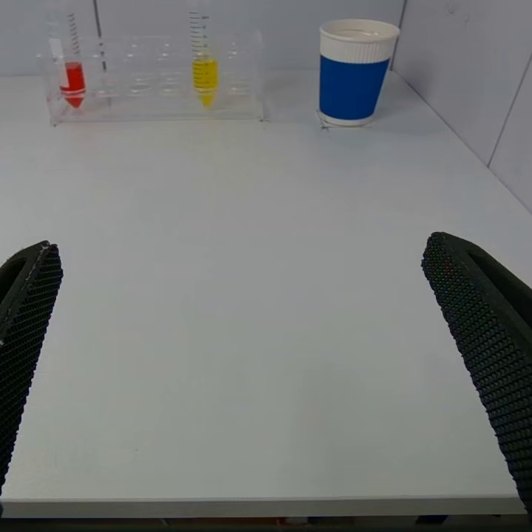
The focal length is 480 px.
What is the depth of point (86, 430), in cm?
23.9
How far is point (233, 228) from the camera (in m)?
0.371
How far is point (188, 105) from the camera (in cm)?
54.1
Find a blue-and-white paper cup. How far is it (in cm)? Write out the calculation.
Location: (357, 41)
Edges: (320, 72), (385, 73)
Apparent span = √((385 − 320)² + (73 − 72)²) = 65 px
Actual span ≈ 6.3 cm
Depth = focal length × actual span / apparent span = 480 × 6.3 / 65 = 46.5 cm
